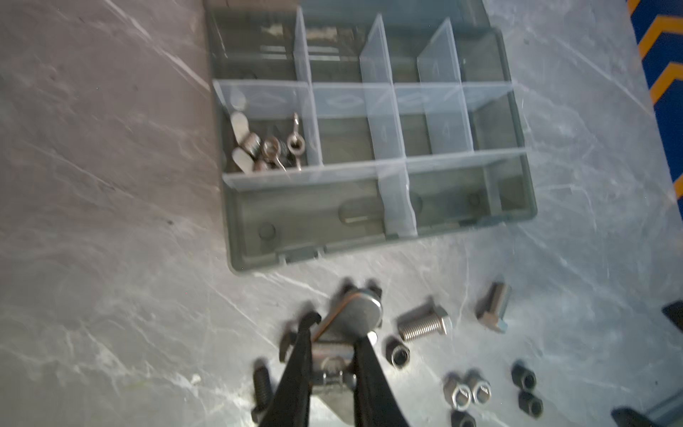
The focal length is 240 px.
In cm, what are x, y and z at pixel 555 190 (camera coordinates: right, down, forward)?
(30.0, -2.4, 32.1)

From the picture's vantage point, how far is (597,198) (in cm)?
33.9

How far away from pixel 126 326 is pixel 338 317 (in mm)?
210

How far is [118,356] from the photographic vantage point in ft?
0.630

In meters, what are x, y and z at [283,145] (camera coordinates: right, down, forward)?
(-0.044, -0.053, 0.212)

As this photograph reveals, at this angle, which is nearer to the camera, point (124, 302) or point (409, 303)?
point (124, 302)

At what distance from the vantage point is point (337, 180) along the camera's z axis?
0.239 m

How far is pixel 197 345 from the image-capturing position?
205mm

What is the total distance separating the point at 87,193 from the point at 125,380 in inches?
5.71

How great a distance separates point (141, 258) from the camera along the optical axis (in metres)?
0.202

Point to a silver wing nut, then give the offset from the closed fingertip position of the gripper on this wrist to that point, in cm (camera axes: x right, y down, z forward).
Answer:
(360, 314), offset (1.0, -1.6, -1.0)

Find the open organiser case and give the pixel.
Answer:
(369, 240)

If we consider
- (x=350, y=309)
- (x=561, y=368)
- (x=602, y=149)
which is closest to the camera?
(x=350, y=309)

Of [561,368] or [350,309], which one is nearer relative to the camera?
[350,309]

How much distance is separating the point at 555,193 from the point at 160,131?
46.8 centimetres

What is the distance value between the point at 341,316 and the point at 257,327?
164mm

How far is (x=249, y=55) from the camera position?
0.235m

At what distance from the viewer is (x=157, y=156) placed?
0.697 feet

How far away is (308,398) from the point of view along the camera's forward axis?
63 millimetres
